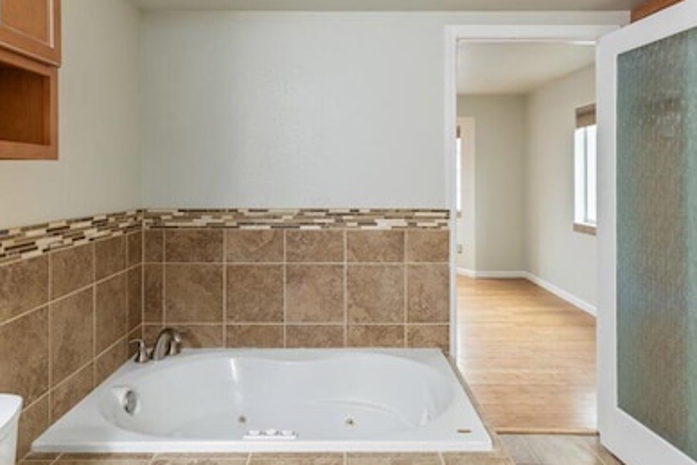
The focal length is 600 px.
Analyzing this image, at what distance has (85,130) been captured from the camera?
2.31 meters

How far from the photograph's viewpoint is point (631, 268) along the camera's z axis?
8.91 feet

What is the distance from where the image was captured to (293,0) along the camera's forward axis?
107 inches

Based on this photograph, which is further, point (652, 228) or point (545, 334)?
point (545, 334)

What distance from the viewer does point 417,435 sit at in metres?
1.97

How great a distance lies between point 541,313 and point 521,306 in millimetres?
317

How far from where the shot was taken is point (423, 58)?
9.61 ft

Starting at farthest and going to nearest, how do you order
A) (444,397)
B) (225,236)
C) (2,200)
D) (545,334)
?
(545,334), (225,236), (444,397), (2,200)

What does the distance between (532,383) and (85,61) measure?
3.19 m

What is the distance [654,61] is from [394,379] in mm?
1780

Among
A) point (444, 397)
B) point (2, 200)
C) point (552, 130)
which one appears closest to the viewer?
point (2, 200)

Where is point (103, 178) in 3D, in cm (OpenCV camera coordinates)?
(-103, -23, 249)

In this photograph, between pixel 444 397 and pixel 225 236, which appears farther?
pixel 225 236

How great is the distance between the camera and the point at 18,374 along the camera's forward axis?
1.87 m

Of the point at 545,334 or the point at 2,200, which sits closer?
the point at 2,200

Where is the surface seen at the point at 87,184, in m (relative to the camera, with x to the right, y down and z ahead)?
(-1.03, -0.19, 2.34)

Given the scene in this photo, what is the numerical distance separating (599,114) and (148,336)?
2.45 m

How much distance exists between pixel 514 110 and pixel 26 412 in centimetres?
679

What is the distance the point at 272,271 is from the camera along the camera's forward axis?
2.96 metres

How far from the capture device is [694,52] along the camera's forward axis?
2239mm

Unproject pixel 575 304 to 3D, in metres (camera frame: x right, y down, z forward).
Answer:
(2.30, 0.71, 6.15)

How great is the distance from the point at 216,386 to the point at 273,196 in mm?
933

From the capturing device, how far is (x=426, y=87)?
116 inches
